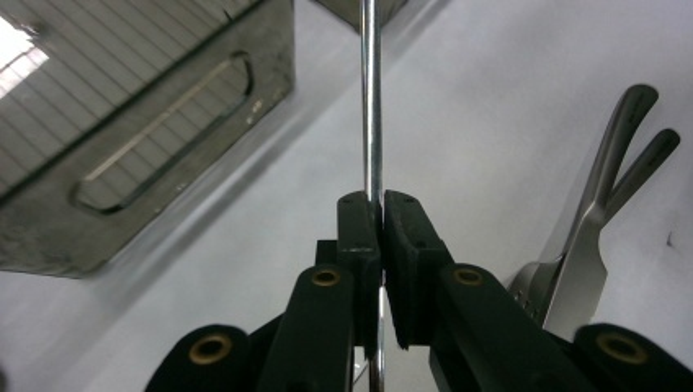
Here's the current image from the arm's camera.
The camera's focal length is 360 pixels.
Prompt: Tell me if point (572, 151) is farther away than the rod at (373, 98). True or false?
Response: true

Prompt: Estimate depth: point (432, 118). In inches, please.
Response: 8 in

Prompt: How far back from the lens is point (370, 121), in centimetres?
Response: 11 cm

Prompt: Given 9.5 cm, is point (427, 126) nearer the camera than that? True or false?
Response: false

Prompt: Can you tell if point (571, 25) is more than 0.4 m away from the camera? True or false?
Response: false

